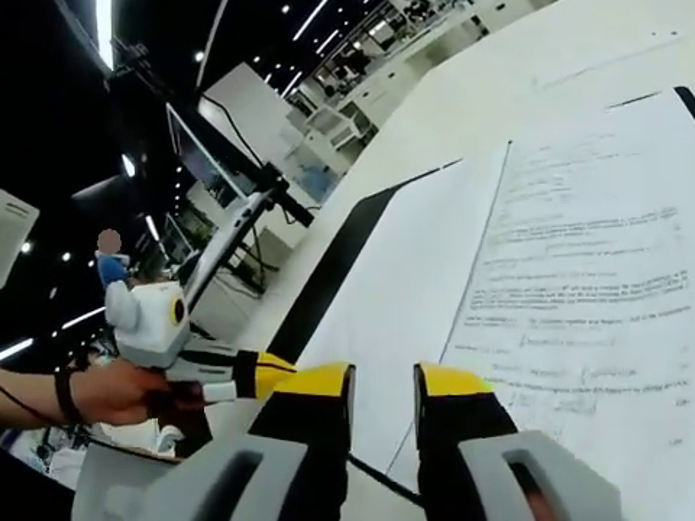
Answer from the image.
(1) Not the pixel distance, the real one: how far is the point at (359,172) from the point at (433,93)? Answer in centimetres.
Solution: Roughly 29 centimetres.
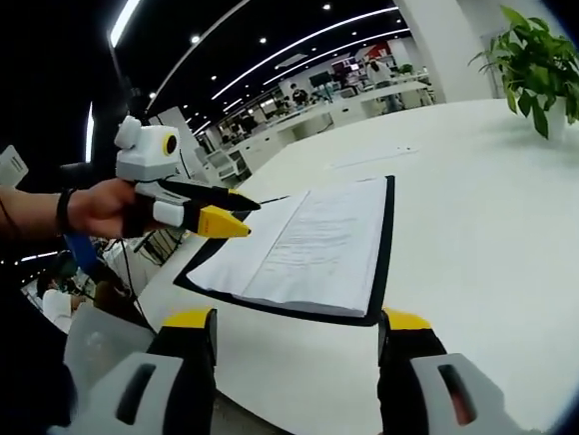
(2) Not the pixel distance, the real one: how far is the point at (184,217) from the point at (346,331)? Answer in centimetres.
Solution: Roughly 20 centimetres.
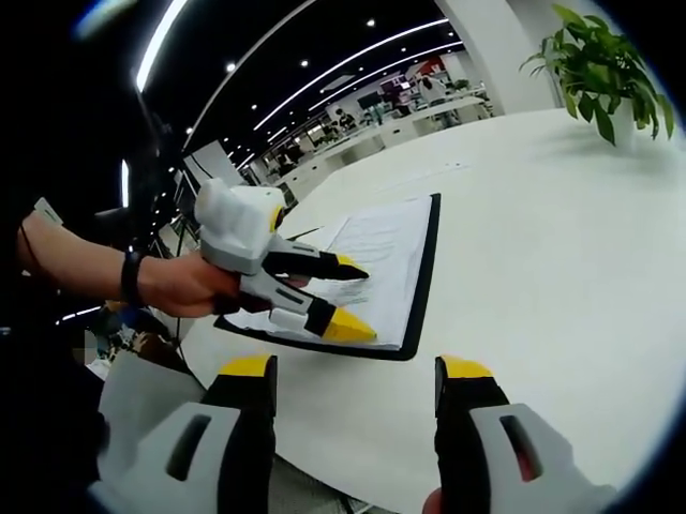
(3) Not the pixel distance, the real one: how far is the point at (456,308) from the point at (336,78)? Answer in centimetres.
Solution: Roughly 664 centimetres.
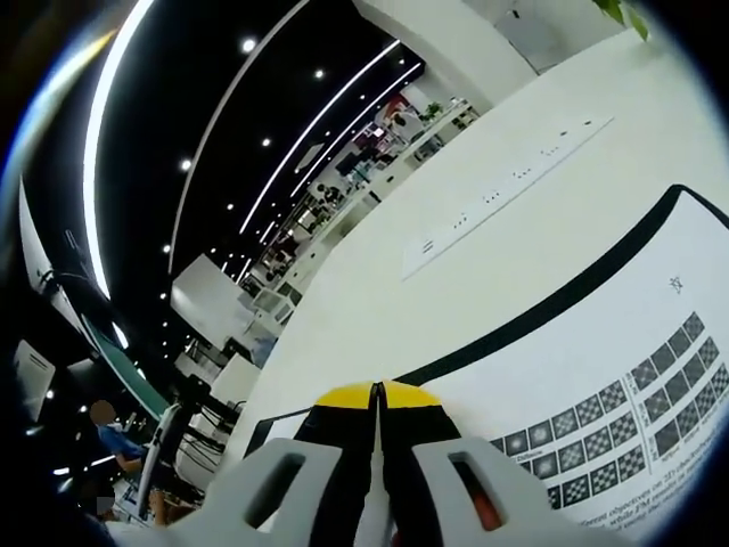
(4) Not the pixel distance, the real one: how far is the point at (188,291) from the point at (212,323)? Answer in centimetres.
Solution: Roughly 78 centimetres.
